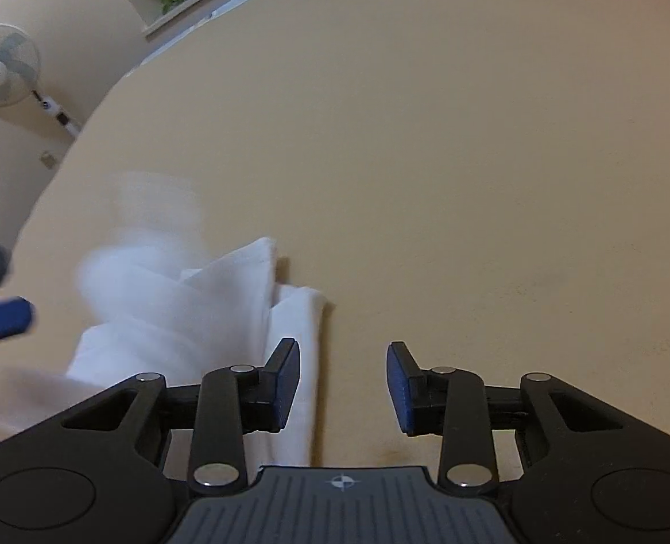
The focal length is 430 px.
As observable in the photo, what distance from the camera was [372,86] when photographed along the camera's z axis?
0.457 meters

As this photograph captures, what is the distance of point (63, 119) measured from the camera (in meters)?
1.636

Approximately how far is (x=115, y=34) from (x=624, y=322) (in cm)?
212.0

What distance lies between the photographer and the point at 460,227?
290mm

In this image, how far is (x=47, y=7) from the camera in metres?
1.375

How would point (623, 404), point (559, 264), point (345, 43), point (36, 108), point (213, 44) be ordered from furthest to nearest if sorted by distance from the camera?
point (36, 108)
point (213, 44)
point (345, 43)
point (559, 264)
point (623, 404)

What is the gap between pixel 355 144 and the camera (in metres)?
0.405

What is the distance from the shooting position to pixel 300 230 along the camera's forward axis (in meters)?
0.366

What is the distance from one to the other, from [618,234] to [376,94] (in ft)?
1.008

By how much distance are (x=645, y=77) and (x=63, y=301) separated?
72.3 centimetres

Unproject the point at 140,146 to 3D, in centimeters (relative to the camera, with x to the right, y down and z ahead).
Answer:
(-35.0, -22.1, 69.6)

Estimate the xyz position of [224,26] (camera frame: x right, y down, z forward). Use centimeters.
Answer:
(-29.8, -64.8, 98.5)

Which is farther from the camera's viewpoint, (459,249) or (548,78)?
(548,78)

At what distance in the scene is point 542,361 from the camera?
21.4 cm

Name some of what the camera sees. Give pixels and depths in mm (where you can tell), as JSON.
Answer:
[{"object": "fan", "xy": [0, 66], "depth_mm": 1260}, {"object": "white cloth", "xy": [210, 317]}]

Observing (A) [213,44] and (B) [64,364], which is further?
(A) [213,44]

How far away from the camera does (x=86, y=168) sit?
31.64 inches

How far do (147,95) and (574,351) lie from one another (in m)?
1.027
